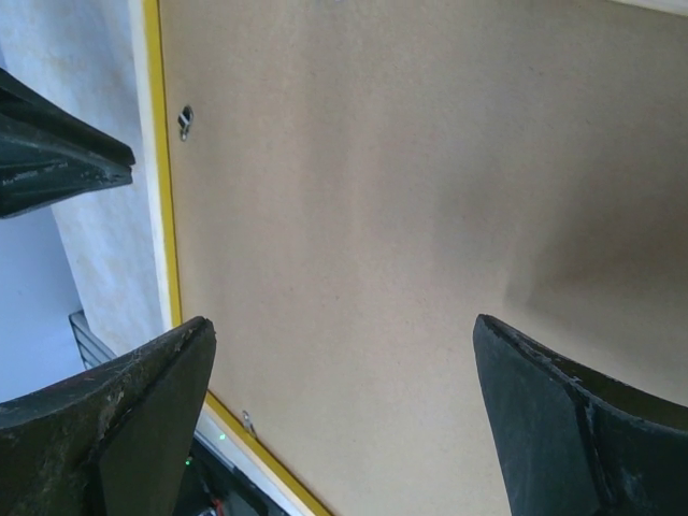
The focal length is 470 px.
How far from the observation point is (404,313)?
0.19 metres

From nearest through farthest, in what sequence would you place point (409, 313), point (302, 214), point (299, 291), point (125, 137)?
point (409, 313) < point (302, 214) < point (299, 291) < point (125, 137)

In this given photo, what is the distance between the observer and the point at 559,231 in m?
0.14

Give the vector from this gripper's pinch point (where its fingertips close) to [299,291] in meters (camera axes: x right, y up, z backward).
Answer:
(-0.023, 0.004, -0.090)

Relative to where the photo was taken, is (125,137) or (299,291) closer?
(299,291)

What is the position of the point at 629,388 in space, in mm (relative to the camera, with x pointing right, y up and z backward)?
(55, -25, -87)

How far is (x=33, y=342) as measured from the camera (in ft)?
2.01

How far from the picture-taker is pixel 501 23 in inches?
5.12

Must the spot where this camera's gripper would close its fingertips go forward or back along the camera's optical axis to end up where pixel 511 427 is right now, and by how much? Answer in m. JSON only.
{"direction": "back", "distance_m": 0.036}

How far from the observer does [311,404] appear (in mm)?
270

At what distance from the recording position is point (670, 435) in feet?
0.19

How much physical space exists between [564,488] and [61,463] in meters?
0.09

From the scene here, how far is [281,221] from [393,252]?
0.07m

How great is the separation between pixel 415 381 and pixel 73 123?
0.24m

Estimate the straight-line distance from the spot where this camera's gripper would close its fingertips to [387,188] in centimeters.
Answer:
5.9

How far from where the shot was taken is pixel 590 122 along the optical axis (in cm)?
12.4

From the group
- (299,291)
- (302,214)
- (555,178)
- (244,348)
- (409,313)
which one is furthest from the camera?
(244,348)

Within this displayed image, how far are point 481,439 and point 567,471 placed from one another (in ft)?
0.37

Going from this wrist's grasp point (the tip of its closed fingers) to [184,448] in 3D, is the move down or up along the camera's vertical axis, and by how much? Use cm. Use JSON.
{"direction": "down", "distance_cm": 2.8}

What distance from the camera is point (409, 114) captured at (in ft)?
0.53

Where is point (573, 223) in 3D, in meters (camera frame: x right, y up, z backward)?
(0.068, 0.010, -0.136)

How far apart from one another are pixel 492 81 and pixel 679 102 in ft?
0.16

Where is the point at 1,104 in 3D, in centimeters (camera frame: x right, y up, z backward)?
(-18.2, 8.1, -24.9)

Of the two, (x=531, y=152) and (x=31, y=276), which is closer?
(x=531, y=152)

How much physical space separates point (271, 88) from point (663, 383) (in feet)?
0.59

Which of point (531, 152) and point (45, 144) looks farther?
point (45, 144)

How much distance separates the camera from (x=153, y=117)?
0.868ft
